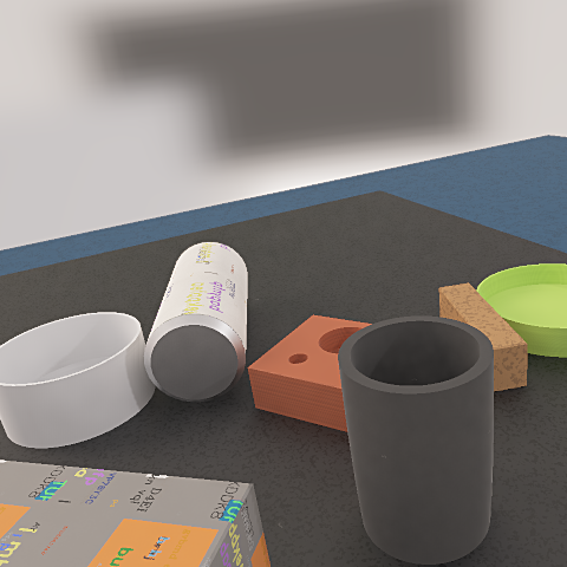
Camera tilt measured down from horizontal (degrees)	22
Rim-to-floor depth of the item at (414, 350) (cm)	7.0
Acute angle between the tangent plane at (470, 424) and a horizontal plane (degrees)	90
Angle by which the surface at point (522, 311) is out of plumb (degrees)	90
